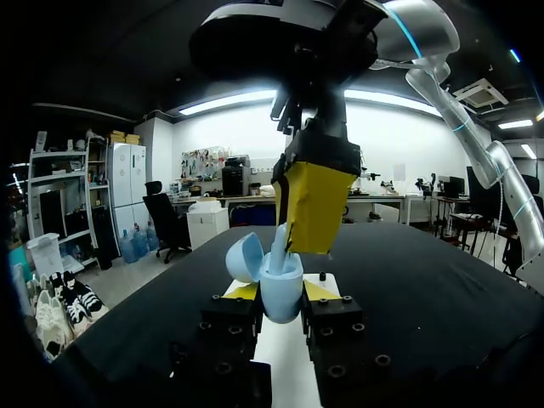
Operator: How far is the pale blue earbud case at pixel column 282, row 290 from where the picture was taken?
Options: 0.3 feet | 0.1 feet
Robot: 0.3 feet
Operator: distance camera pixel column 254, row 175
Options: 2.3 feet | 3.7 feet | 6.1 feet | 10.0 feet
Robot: 10.0 feet
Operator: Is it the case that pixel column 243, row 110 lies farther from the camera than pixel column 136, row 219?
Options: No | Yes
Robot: Yes
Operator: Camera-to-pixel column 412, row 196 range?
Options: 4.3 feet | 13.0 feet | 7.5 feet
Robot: 7.5 feet
